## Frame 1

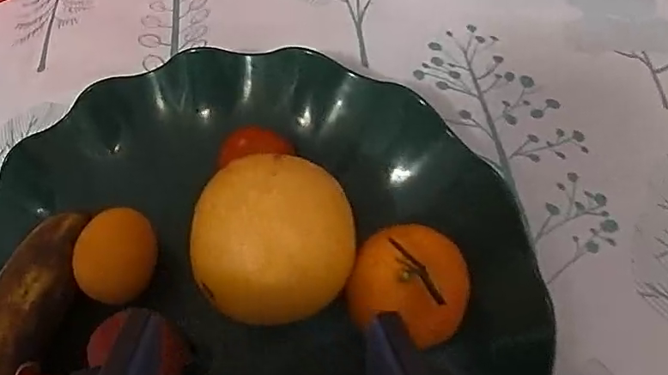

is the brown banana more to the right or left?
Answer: left
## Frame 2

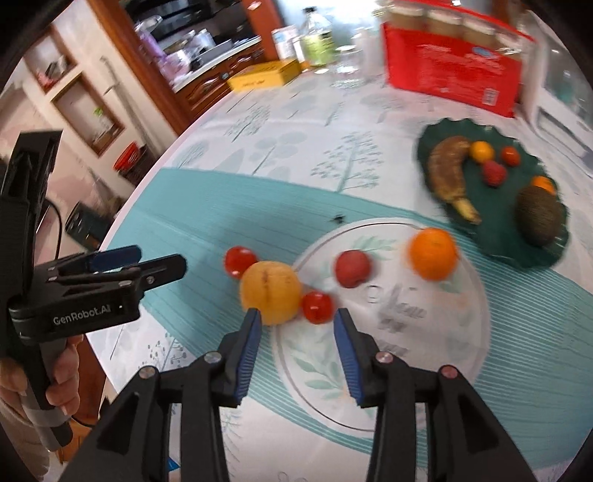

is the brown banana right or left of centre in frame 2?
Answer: right
